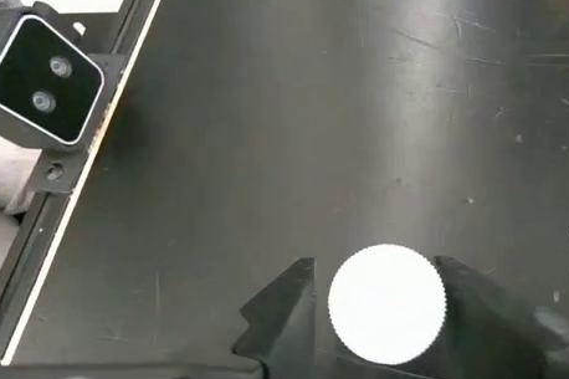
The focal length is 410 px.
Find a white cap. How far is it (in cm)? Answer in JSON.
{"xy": [386, 300], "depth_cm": 8.9}
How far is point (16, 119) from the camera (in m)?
0.160
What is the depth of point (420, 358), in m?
0.139
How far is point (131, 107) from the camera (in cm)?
20.0
